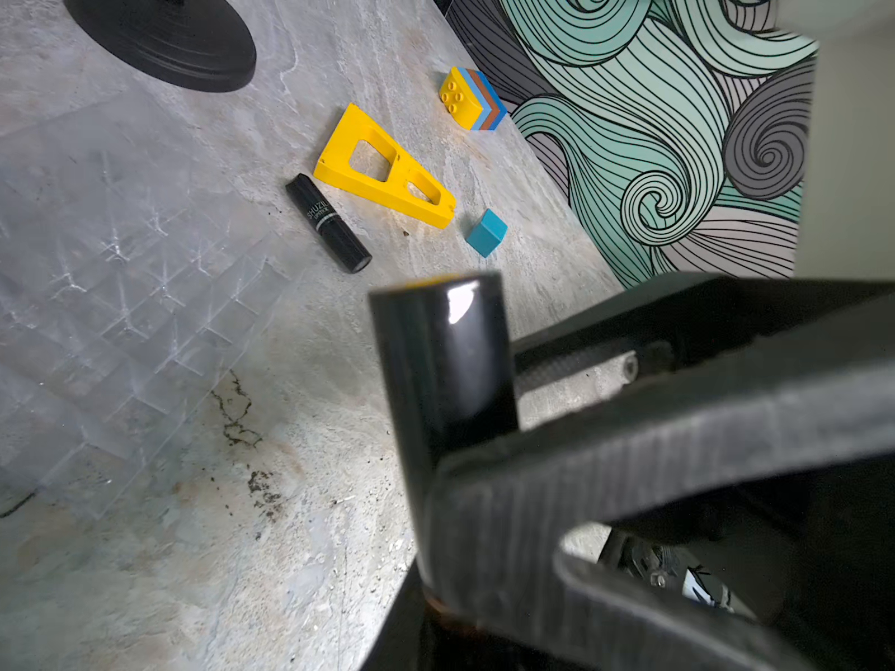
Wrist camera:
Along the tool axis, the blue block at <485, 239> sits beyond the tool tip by 334 mm.
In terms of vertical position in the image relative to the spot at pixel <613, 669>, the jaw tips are further up.
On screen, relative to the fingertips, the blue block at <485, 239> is higher.
